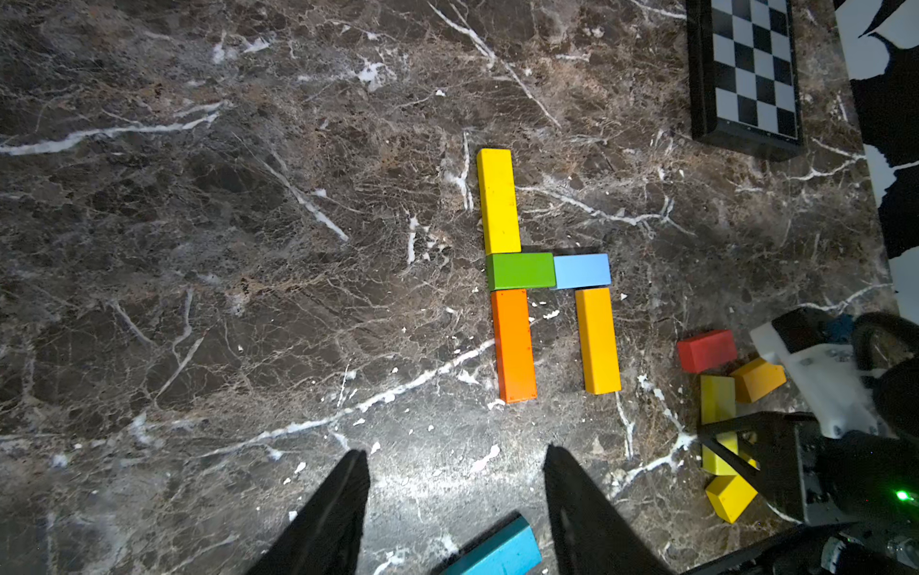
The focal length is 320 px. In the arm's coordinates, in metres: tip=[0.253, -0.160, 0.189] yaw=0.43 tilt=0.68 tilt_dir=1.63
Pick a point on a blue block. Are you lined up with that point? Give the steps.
Blue block: at (579, 272)
Spot straight below the gripper: (393, 381)
Offset right in the picture ~ 0.168 m
Offset up in the picture ~ 0.087 m
Picture right, in the arm's axes = (cos(yaw), sin(yaw)) = (cos(0.43), sin(0.43)) = (0.909, 0.417)
Picture up, in the arm's axes = (-sin(yaw), cos(yaw)) = (-0.417, 0.909)
Move = offset right * picture right + offset up * picture up = 0.168 * (0.909, 0.417) + 0.087 * (-0.417, 0.909) = (0.116, 0.149) m
Target = tip + move = (0.253, -0.160) + (0.116, 0.149) = (0.369, -0.011) m
Length of the move = sqrt(0.116**2 + 0.149**2) = 0.189 m
Lined up (within 0.02 m)? 0.189 >= 0.02, so no
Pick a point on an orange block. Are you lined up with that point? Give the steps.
Orange block: at (509, 300)
Spot straight below the gripper: (393, 381)
Offset right in the picture ~ 0.096 m
Offset up in the picture ~ 0.061 m
Picture right, in the arm's axes = (cos(yaw), sin(yaw)) = (cos(0.43), sin(0.43)) = (0.909, 0.417)
Picture up, in the arm's axes = (-sin(yaw), cos(yaw)) = (-0.417, 0.909)
Move = offset right * picture right + offset up * picture up = 0.096 * (0.909, 0.417) + 0.061 * (-0.417, 0.909) = (0.062, 0.095) m
Target = tip + move = (0.253, -0.160) + (0.062, 0.095) = (0.315, -0.065) m
Length of the move = sqrt(0.062**2 + 0.095**2) = 0.113 m
Lined up (within 0.02 m)? 0.113 >= 0.02, so no
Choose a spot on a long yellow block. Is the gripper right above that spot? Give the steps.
Long yellow block: at (496, 168)
Spot straight below the gripper: (393, 381)
Offset right in the picture ~ 0.087 m
Offset up in the picture ~ 0.173 m
Picture right, in the arm's axes = (cos(yaw), sin(yaw)) = (cos(0.43), sin(0.43)) = (0.909, 0.417)
Picture up, in the arm's axes = (-sin(yaw), cos(yaw)) = (-0.417, 0.909)
Move = offset right * picture right + offset up * picture up = 0.087 * (0.909, 0.417) + 0.173 * (-0.417, 0.909) = (0.007, 0.194) m
Target = tip + move = (0.253, -0.160) + (0.007, 0.194) = (0.260, 0.034) m
Length of the move = sqrt(0.007**2 + 0.194**2) = 0.194 m
Lined up (within 0.02 m)? 0.194 >= 0.02, so no
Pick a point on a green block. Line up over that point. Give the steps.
Green block: at (515, 270)
Spot straight below the gripper: (393, 381)
Offset right in the picture ~ 0.102 m
Offset up in the picture ~ 0.086 m
Picture right, in the arm's axes = (cos(yaw), sin(yaw)) = (cos(0.43), sin(0.43)) = (0.909, 0.417)
Picture up, in the arm's axes = (-sin(yaw), cos(yaw)) = (-0.417, 0.909)
Move = offset right * picture right + offset up * picture up = 0.102 * (0.909, 0.417) + 0.086 * (-0.417, 0.909) = (0.057, 0.121) m
Target = tip + move = (0.253, -0.160) + (0.057, 0.121) = (0.310, -0.039) m
Length of the move = sqrt(0.057**2 + 0.121**2) = 0.134 m
Lined up before moving (within 0.02 m)? 0.134 >= 0.02, so no
